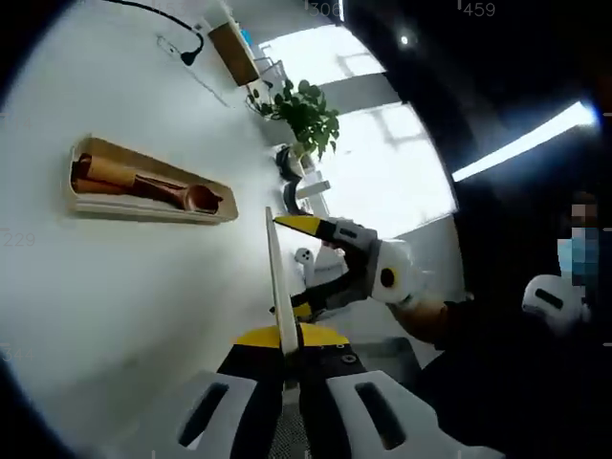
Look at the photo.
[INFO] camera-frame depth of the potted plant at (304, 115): 2.6 ft
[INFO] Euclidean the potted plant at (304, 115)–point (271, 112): 0.5 ft
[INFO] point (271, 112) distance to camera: 2.4 ft
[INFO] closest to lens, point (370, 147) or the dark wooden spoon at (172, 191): the dark wooden spoon at (172, 191)
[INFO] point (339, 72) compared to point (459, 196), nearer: point (459, 196)
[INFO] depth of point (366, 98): 8.0 ft
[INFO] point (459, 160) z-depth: 6.7 ft
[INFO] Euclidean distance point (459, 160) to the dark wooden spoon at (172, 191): 10.5 ft
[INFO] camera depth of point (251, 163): 1.7 ft
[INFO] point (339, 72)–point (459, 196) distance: 9.1 ft
